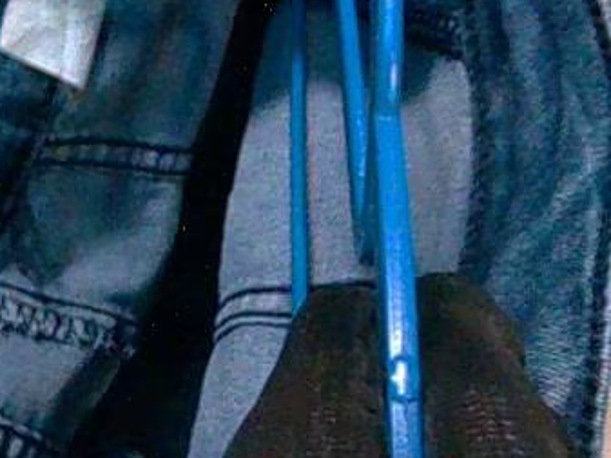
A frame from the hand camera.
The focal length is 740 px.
Estimate depth: pixel (196,71). Measure in inches.
=> 7.2 inches
Of pixel (392,163) and pixel (44,120), which one is farther from the camera?
=> pixel (44,120)
I need to know which is nearer the camera, pixel (118,125) or pixel (261,408).
=> pixel (261,408)
Pixel (93,75) is how far from the camera? Measure in inches.
=> 6.9 inches
Is pixel (29,172) more than 3.1 inches from where the picture was taken?
=> yep
